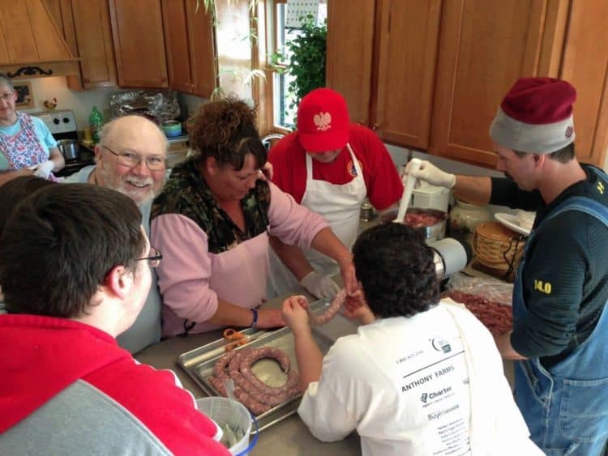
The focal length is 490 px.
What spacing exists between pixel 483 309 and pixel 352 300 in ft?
1.46

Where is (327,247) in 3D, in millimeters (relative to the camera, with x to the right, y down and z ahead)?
(92, 75, 1870)

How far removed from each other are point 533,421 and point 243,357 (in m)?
0.88

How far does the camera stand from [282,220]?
6.09 feet

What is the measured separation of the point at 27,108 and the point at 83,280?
4.30 m

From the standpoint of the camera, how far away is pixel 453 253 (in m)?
1.50

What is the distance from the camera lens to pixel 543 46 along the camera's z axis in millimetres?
1815

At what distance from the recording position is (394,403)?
0.99m

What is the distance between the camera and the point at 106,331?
2.56 ft

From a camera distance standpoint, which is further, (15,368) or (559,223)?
(559,223)

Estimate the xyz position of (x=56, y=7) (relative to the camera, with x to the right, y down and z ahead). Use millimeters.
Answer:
(-1989, -1770, 3910)

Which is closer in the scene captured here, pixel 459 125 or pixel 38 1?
pixel 459 125

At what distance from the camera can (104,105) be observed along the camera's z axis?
4668mm

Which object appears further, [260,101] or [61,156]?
[260,101]

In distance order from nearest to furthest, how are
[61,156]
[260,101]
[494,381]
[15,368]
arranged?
[15,368]
[494,381]
[61,156]
[260,101]

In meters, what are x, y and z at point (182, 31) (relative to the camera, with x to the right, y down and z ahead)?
(-1.01, -1.63, 4.06)

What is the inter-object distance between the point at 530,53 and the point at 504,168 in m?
0.76

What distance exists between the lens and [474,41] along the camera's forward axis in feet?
6.68

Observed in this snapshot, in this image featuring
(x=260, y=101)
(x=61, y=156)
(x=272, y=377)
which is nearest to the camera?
(x=272, y=377)

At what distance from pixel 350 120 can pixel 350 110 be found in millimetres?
54

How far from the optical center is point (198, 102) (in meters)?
4.67

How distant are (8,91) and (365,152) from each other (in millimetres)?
2222

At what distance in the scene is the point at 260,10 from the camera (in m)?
3.76
